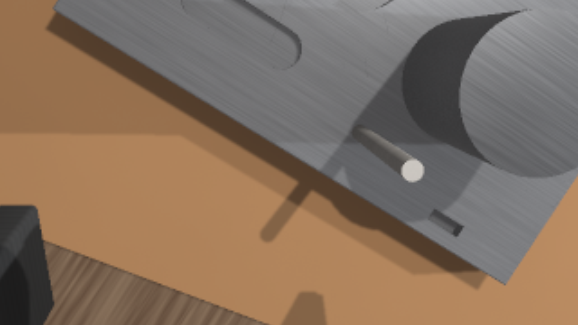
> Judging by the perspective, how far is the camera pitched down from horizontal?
78°
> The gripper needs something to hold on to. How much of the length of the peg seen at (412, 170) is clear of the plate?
63 millimetres
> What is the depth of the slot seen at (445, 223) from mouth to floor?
5 millimetres
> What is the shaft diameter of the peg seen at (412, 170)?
5 millimetres
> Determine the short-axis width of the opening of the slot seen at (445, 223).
4 millimetres
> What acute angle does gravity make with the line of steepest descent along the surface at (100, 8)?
90°
